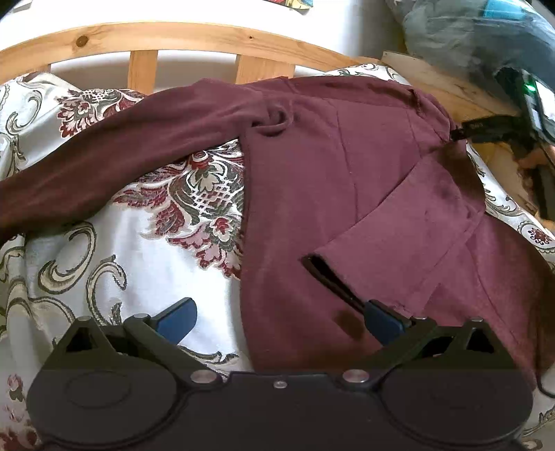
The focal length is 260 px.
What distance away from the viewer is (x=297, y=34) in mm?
443

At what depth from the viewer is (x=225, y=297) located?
0.16 meters

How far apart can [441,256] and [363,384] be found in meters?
0.20

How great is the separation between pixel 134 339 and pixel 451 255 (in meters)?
0.26

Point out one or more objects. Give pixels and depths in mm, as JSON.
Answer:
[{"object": "patterned bedspread", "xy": [86, 250], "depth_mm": 142}]

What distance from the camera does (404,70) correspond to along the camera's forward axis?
0.49 m

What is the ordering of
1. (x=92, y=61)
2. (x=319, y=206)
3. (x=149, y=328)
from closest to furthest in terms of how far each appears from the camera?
(x=149, y=328), (x=319, y=206), (x=92, y=61)

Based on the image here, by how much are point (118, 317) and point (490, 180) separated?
0.54 metres

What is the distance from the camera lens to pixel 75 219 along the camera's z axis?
15.5 centimetres

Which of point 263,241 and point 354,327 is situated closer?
point 354,327

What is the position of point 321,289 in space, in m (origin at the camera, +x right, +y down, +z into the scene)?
(0.025, 0.032, 0.164)

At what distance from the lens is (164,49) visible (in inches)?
11.59

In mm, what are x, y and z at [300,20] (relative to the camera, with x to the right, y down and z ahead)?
(41, -484, 422)

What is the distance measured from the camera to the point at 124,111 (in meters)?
0.21

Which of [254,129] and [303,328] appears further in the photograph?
[254,129]

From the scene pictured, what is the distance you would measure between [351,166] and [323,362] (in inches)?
8.51

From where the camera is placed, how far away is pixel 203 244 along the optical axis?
18.3 centimetres

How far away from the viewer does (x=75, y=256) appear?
136 mm
